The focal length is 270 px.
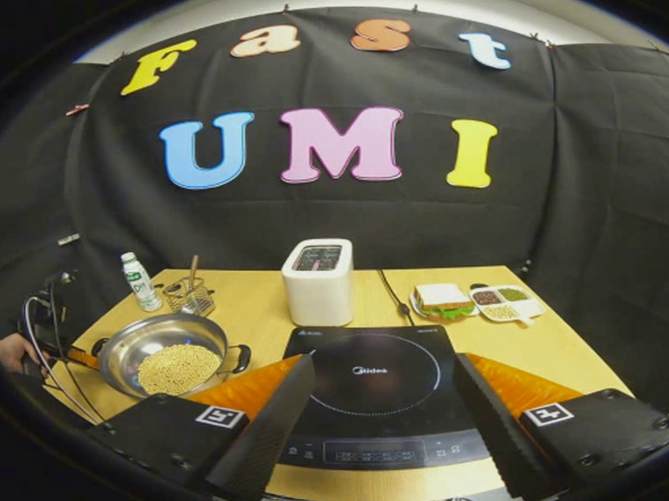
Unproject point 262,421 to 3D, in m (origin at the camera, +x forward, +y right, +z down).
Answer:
(0.073, -0.030, 0.068)

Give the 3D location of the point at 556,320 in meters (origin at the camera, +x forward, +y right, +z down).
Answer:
(0.430, 0.505, 0.180)

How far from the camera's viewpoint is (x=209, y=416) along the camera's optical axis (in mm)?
66

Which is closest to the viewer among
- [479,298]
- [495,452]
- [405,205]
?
[495,452]

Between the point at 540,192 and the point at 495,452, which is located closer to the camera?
the point at 495,452

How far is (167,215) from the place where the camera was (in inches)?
32.85

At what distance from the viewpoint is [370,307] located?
23.56 inches

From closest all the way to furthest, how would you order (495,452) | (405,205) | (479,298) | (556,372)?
(495,452), (556,372), (479,298), (405,205)

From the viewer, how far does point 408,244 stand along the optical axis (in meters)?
0.85

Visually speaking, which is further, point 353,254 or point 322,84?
point 353,254

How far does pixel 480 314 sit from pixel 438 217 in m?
0.41

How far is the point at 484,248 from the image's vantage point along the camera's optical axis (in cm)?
84.1

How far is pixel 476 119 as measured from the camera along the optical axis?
0.63 metres

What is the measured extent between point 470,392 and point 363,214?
74.2 centimetres

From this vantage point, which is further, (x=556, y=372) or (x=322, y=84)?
(x=322, y=84)

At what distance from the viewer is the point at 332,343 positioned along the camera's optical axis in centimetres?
42.5

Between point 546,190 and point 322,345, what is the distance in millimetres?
938

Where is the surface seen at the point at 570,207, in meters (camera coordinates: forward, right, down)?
(0.623, 0.791, -0.195)

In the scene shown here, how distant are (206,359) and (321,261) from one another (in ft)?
1.05

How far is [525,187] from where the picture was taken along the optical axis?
717 mm

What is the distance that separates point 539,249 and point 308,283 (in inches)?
34.94

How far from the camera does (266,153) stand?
732mm

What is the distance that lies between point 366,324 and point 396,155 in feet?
1.75
